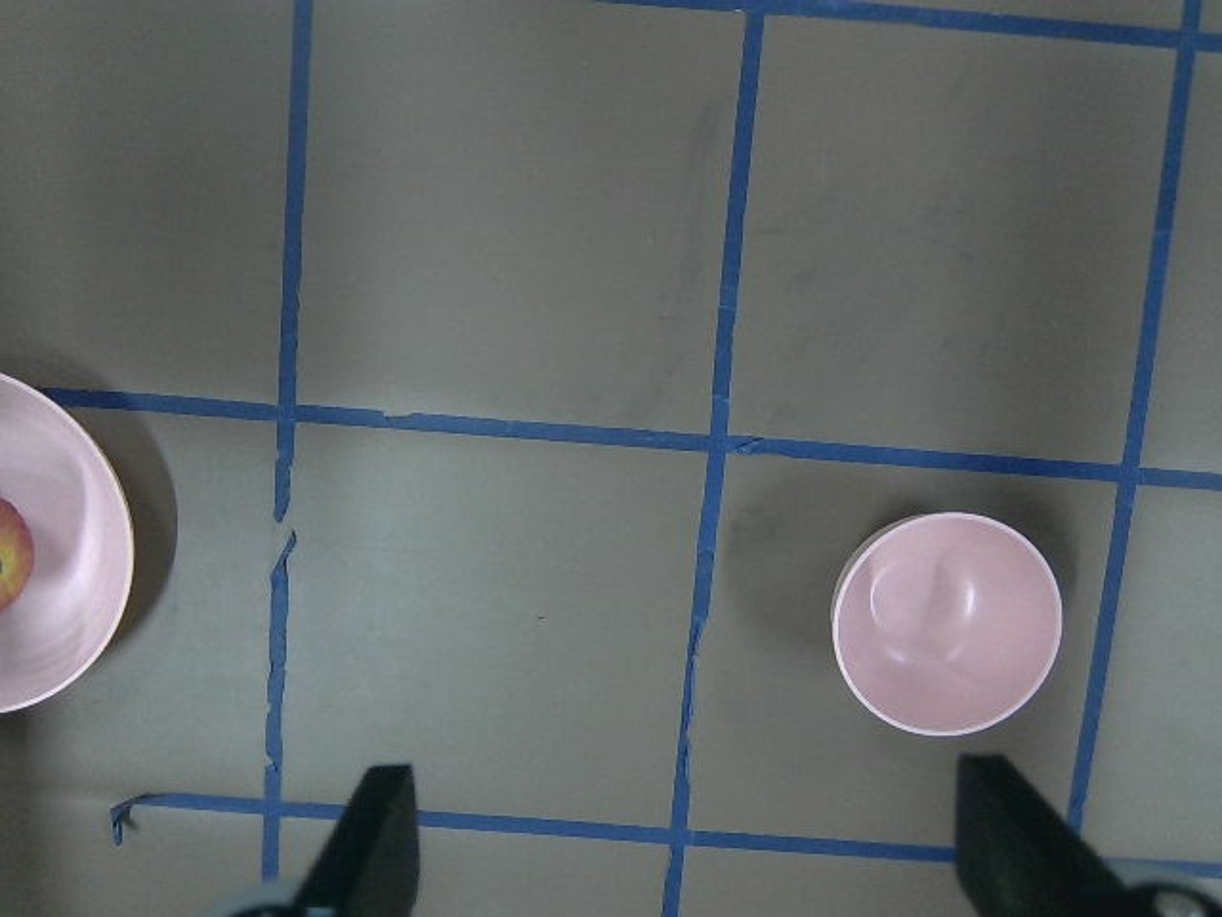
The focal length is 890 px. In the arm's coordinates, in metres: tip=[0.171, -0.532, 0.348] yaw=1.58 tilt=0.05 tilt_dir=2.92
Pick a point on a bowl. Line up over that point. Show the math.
Bowl: pixel (948, 600)
Spot straight below the gripper: (635, 526)
Gap right in the picture ≈ 0.180 m
Gap up in the picture ≈ -0.048 m
Picture right, in the arm's axes = (cos(yaw), sin(yaw)) = (cos(1.58), sin(1.58)) = (-0.009, 1.000)
Picture up, in the arm's axes = (-sin(yaw), cos(yaw)) = (-1.000, -0.009)
Move = gap right × picture right + gap up × picture up = 0.180 × (-0.009, 1.000) + (-0.048) × (-1.000, -0.009) = (0.046, 0.180) m
Target = tip + move = (0.171, -0.532) + (0.046, 0.180) = (0.217, -0.352) m
Length of the move = √(0.046² + 0.180²) = 0.186 m
Already lined up (within 0.02 m)? 0.186 ≥ 0.02, so no
